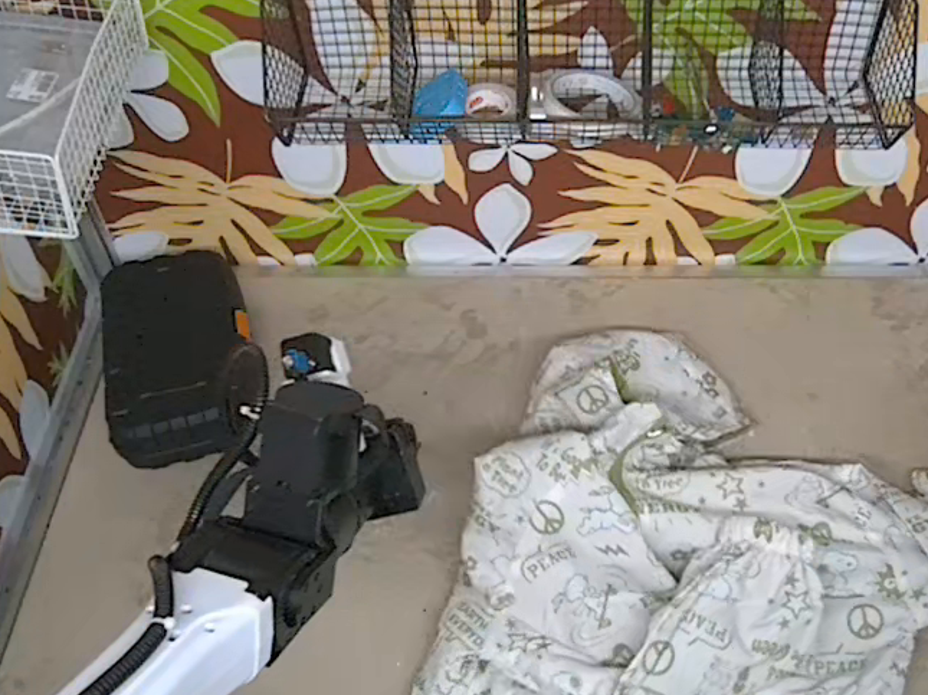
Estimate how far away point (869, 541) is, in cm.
94.6
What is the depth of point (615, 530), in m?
0.890
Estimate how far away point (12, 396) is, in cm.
108.0
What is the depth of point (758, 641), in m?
0.854
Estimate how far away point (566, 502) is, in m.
0.884
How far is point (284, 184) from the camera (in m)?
1.178
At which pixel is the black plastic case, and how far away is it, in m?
(179, 367), 1.065 m
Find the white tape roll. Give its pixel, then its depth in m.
(623, 97), 0.992 m
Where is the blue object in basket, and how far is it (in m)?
(442, 94), 0.945 m
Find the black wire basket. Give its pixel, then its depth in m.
(530, 23), 0.991 m
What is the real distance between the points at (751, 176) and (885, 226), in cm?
18.0
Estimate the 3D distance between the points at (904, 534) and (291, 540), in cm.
54.8
